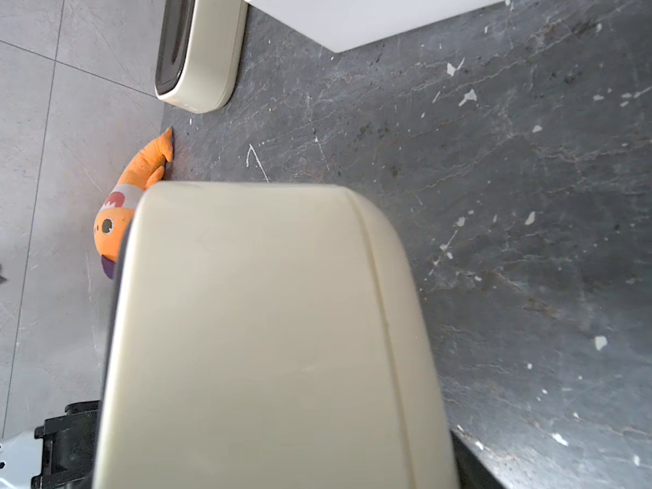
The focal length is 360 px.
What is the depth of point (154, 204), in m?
0.081
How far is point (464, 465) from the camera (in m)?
0.076
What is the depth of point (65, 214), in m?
0.668
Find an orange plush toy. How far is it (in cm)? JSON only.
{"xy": [143, 173], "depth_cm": 60.6}
